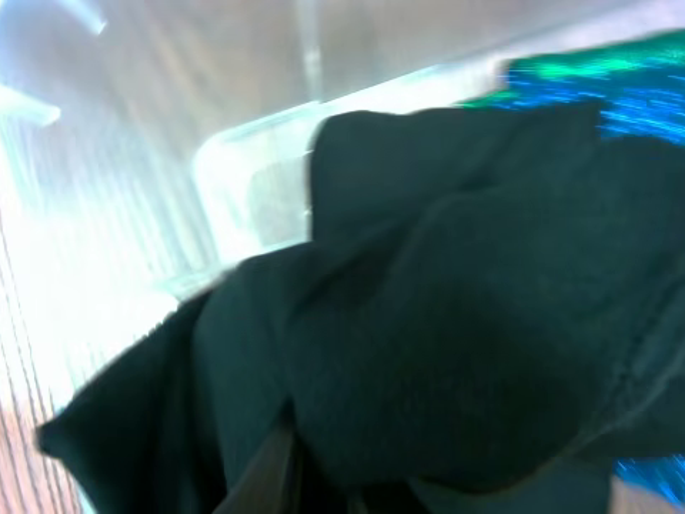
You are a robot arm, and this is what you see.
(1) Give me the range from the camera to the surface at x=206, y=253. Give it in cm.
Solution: Maybe 26.1 cm.
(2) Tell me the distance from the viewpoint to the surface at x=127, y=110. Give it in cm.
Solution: Looks like 26.5 cm.
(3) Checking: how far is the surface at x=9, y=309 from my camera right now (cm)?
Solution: 26.7 cm or so.
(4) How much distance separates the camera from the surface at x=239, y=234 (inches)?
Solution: Depth: 10.2 in.
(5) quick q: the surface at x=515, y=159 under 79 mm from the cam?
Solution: no
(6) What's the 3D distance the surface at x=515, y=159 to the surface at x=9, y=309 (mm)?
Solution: Close to 289 mm.
